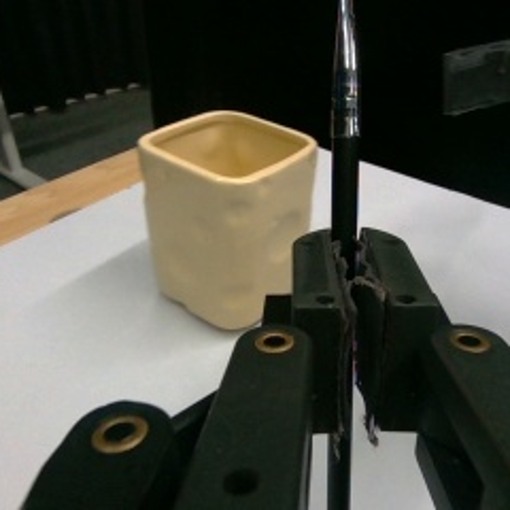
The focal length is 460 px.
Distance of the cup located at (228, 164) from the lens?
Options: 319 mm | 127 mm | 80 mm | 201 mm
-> 319 mm
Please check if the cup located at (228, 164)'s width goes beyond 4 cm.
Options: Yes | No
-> Yes
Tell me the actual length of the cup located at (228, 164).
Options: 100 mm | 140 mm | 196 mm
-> 140 mm
